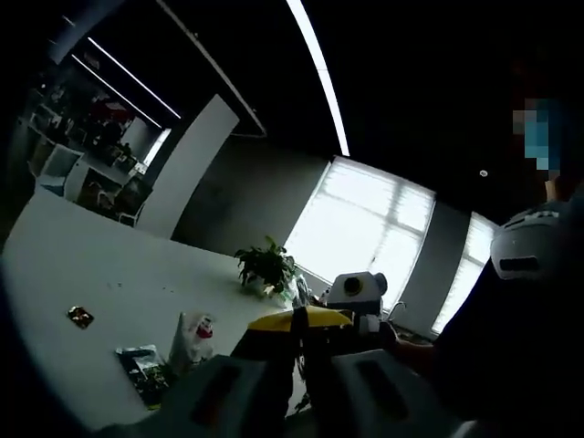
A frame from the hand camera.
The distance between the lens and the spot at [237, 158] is 3.64 m.
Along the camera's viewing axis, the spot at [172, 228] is 2.71 m out.
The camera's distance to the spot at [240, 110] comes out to 3.06 m.
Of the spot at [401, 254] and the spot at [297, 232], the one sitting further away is the spot at [297, 232].
